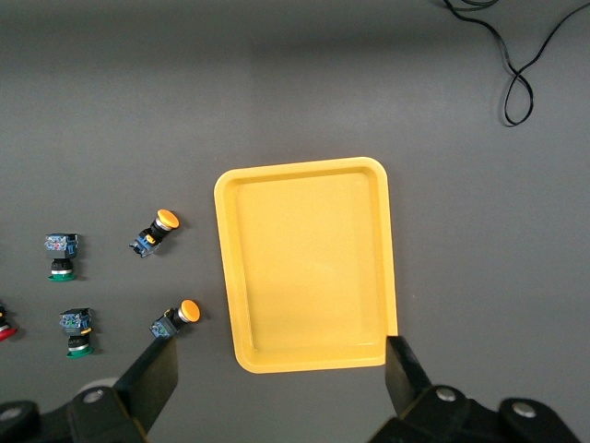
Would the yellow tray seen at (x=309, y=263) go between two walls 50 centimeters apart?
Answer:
Yes.
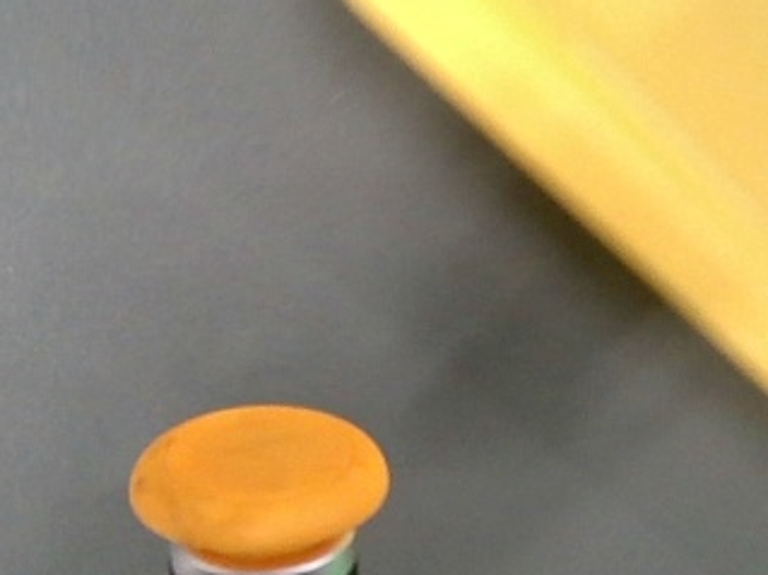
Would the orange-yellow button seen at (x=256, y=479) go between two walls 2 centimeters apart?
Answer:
No.
